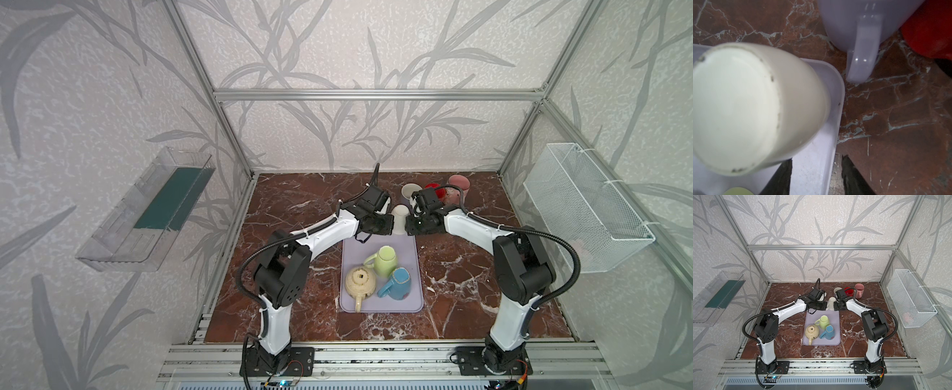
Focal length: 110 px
Tell me how the hand must move, in its own frame, to be at the red mug at (941, 25). Report lengths in centimetres.
right 10, up 10, forward 4
sideways + vertical offset from gripper axis to the lilac mug at (866, 25)
Report lengths in centimetres.
right 3, up 9
What is the remaining forward travel for the fingers to reach the lilac mug at (866, 25), in centimetres? Just the number.
2
